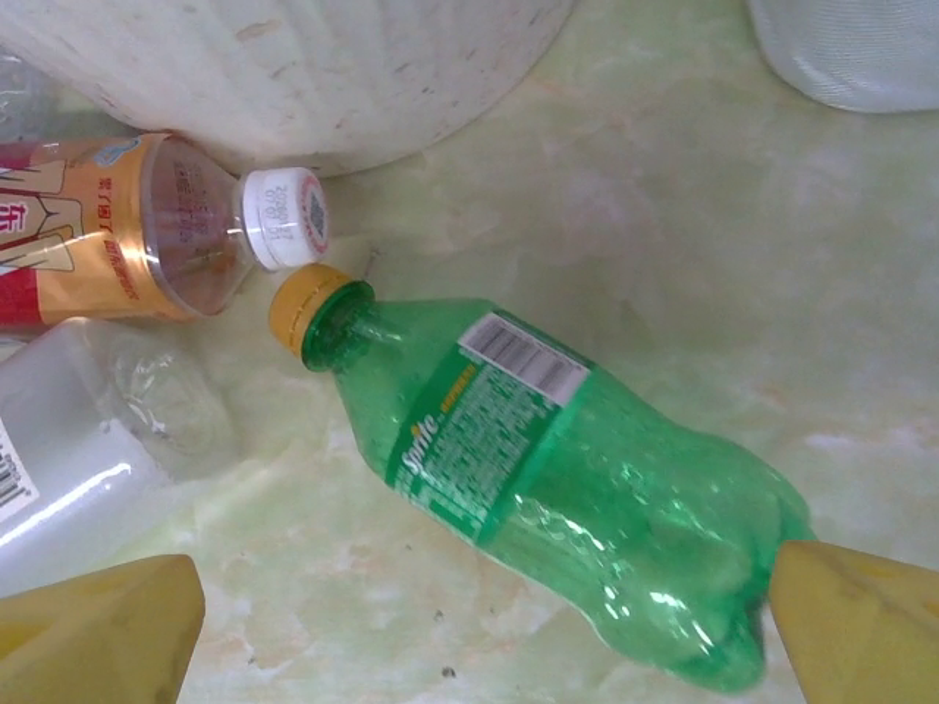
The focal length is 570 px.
A person facing the same way as the camera: which side of the green bottle seen at <643, 517> is the yellow cap seen at <311, 285> on for them, right or left? left
Which way, right or left in the camera's view, would the yellow cap seen at <311, 285> move if kicked on the side turned toward the green bottle seen at <643, 517>? left
